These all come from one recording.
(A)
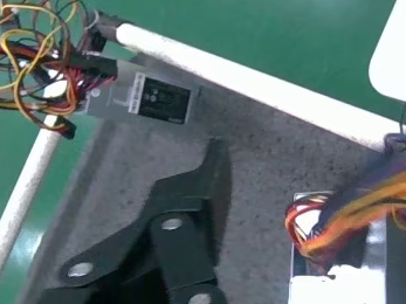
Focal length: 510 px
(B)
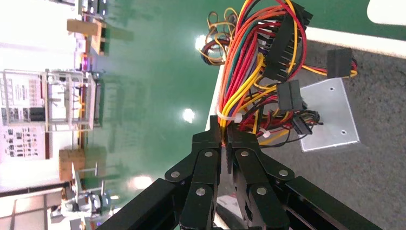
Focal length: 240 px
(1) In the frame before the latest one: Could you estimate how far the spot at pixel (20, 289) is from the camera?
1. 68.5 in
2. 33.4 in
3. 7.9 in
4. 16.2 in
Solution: 2
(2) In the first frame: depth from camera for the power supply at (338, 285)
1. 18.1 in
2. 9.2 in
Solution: 1
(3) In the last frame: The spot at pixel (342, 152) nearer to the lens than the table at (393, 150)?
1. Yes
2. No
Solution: 2
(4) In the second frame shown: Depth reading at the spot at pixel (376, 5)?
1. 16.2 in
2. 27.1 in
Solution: 2
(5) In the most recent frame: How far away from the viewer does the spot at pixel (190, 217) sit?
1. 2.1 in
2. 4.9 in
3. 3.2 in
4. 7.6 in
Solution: 3
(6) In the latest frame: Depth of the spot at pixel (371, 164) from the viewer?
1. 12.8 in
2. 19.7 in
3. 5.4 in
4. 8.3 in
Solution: 2
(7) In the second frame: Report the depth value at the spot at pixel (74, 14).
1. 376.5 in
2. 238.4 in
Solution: 2
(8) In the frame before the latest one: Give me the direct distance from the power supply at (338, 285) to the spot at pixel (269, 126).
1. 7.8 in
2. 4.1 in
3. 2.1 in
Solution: 1
